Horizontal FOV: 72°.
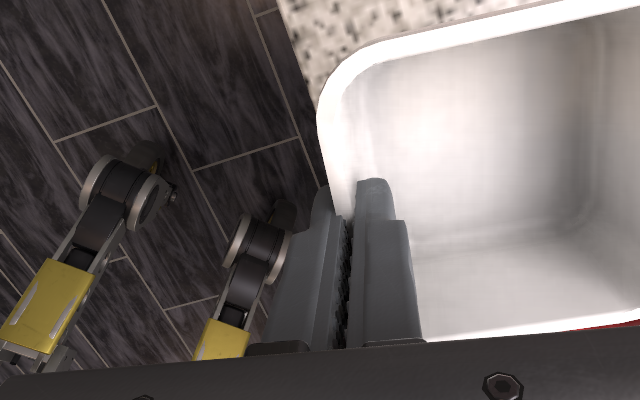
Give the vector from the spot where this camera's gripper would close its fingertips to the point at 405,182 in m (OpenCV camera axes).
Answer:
(0.021, -0.009, 0.023)

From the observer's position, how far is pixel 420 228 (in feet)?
0.61

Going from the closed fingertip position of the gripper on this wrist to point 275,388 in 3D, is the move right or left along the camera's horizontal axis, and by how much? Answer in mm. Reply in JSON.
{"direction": "left", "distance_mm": 19}

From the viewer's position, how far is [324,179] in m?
1.18

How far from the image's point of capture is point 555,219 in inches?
7.09

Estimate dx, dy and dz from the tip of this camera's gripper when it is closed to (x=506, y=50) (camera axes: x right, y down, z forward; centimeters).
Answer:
(5.1, -5.3, -0.1)

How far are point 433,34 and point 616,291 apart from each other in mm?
111

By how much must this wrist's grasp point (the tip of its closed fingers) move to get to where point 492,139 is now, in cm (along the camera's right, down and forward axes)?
(5.2, -2.5, 1.4)

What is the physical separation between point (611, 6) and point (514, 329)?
3.91 inches

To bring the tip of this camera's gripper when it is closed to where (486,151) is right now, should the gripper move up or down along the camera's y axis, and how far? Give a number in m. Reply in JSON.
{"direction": "up", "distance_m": 0.021}

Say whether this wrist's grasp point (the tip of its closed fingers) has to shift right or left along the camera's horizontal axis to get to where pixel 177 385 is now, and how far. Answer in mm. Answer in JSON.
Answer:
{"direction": "left", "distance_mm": 34}

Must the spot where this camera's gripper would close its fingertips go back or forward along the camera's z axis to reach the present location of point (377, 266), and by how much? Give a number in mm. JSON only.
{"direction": "back", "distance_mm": 50}

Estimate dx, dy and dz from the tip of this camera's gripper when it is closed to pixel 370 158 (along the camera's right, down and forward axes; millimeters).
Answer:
(7, -18, 18)

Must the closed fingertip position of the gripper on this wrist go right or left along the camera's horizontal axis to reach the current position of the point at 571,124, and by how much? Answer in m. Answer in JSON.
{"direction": "right", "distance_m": 0.080}

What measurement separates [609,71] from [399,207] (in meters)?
0.09

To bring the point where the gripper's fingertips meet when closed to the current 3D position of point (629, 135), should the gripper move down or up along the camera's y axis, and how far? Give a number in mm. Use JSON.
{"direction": "up", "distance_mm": 23}

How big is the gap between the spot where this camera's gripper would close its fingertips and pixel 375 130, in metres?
0.03

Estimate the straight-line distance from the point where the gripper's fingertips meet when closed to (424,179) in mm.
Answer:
38

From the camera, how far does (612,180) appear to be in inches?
6.23

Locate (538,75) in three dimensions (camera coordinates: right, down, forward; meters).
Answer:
(0.077, -0.044, 0.155)
